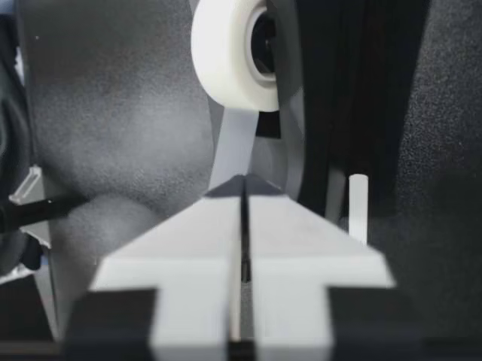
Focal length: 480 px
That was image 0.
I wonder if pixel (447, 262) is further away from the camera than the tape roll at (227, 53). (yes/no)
yes

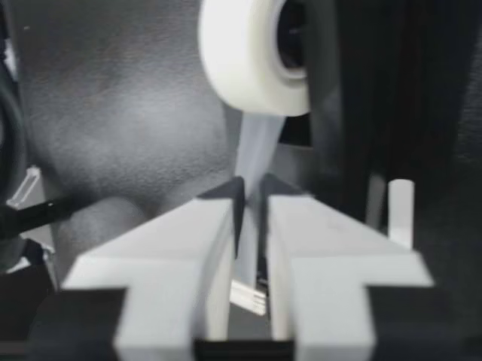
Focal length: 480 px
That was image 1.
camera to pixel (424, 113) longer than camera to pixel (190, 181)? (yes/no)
no

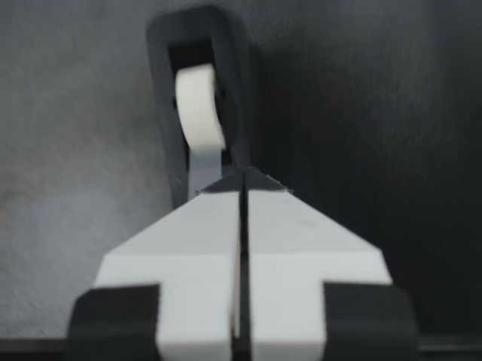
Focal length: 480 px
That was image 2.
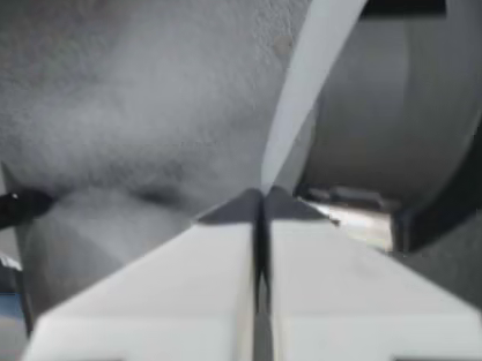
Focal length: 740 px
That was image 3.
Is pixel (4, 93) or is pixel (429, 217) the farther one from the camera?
pixel (4, 93)

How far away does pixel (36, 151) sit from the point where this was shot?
38.7 centimetres

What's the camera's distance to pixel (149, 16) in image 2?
36.0 centimetres

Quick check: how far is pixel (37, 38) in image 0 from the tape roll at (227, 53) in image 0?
27.8 centimetres

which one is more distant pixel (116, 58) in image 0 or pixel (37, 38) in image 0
pixel (37, 38) in image 0

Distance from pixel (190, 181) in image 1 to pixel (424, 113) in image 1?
13.8 centimetres

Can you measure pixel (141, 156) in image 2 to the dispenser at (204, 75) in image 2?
9.3 centimetres

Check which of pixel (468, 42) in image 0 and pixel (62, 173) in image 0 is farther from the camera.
pixel (62, 173) in image 0

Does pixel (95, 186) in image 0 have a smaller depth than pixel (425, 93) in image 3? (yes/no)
no

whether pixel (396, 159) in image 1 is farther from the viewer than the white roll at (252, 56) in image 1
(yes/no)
yes

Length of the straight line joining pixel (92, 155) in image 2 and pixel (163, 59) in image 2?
9.9 centimetres

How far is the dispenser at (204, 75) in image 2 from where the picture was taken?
27.2 centimetres

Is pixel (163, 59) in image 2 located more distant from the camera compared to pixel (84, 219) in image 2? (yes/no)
no

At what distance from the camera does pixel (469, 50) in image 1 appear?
15.7 centimetres

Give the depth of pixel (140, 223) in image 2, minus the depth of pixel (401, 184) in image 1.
14.2 centimetres

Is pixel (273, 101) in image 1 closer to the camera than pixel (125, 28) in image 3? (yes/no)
yes

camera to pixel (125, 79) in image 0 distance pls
32.0 centimetres

